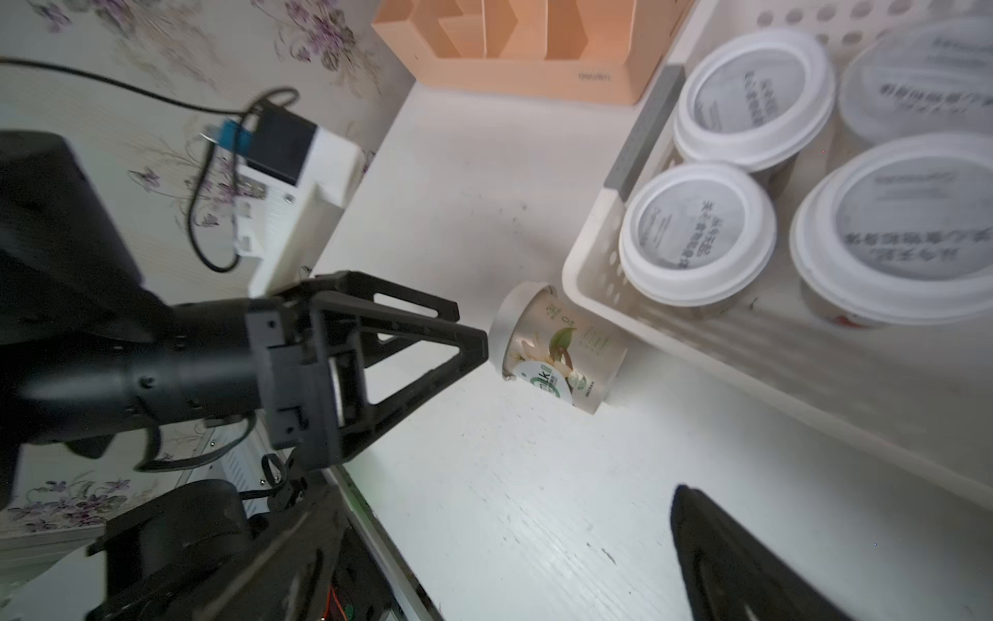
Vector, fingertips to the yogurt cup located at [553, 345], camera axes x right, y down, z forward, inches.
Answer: [1.2, -1.2, 4.4]
